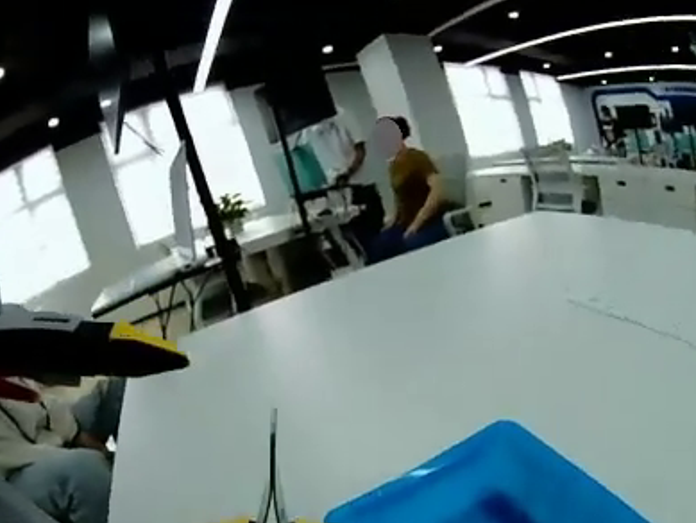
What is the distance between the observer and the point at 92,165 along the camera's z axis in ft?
11.106

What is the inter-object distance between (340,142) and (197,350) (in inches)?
82.51

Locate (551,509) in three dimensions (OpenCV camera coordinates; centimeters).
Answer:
(11.9, 12.1, 14.9)

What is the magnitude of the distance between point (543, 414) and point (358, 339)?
260 millimetres

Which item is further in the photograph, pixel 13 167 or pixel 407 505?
pixel 13 167

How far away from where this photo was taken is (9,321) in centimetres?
14.7

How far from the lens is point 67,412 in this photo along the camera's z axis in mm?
789

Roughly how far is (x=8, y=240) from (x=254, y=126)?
316.3cm

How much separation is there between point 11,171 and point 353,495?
15.642 ft

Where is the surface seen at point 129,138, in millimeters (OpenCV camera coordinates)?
(-2300, -1481, 3544)

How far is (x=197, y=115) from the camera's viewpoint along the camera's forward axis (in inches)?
151.44

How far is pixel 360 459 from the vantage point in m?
0.259

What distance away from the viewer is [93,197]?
3421 millimetres

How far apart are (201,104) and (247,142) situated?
71.2 centimetres

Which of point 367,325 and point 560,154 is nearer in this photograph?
point 367,325

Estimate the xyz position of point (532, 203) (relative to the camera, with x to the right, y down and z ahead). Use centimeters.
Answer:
(146.8, -50.9, 272.7)

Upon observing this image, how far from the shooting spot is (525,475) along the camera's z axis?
17.2 centimetres

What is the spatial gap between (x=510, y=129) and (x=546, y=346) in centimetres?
549.9

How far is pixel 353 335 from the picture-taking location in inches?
19.06

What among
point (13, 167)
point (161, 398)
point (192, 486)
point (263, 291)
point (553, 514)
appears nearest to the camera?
point (553, 514)

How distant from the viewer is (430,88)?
11.754 feet

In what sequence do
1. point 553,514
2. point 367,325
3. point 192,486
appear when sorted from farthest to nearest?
point 367,325
point 192,486
point 553,514
